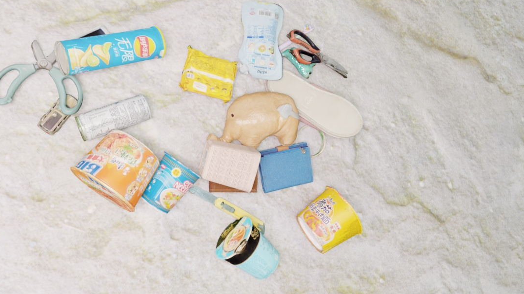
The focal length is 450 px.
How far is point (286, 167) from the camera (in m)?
1.079
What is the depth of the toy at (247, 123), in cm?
105.0
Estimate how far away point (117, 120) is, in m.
0.911
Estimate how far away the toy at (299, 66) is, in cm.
113.6
